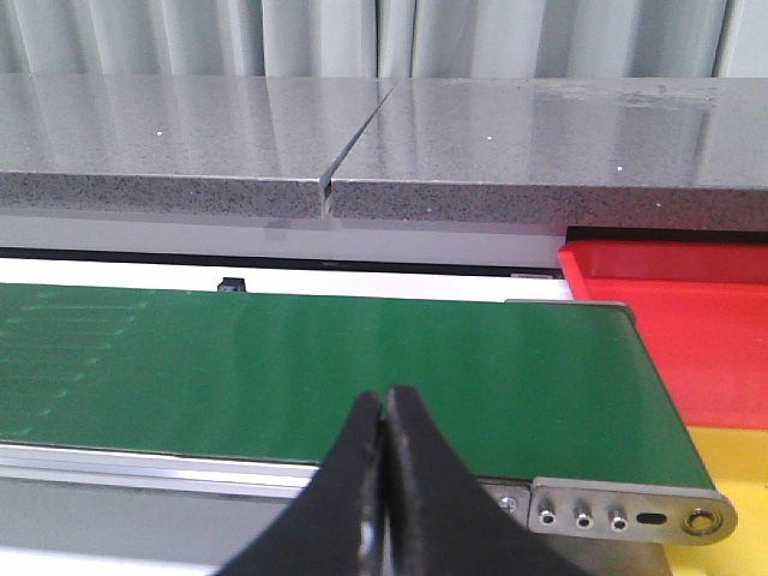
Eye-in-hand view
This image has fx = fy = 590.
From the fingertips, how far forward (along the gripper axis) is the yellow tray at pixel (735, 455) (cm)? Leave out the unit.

17.6

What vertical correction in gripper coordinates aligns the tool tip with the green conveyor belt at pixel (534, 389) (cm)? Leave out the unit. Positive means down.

9.0

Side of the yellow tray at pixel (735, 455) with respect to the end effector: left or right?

right

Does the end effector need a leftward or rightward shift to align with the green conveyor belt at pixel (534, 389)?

right

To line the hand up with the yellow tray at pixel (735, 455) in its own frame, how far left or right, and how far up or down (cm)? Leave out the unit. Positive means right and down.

[19.1, 13.8]

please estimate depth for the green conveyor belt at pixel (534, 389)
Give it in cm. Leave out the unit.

30.1

